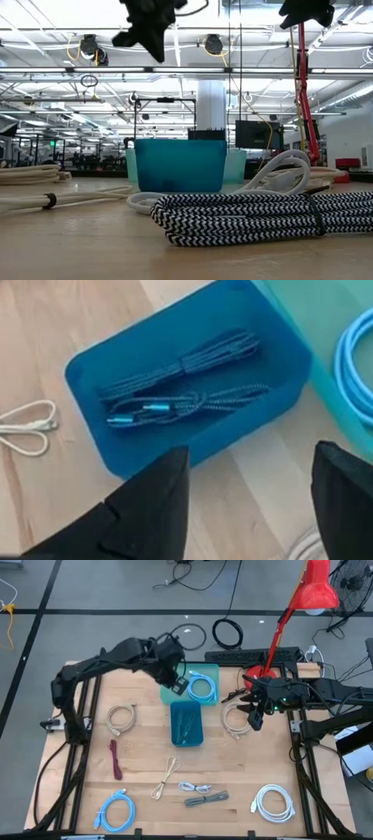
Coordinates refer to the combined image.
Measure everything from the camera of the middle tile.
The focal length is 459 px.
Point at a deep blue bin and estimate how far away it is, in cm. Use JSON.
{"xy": [174, 381], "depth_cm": 44.6}
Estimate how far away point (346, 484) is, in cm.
8.4
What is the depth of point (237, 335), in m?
0.45
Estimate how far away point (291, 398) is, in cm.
39.6
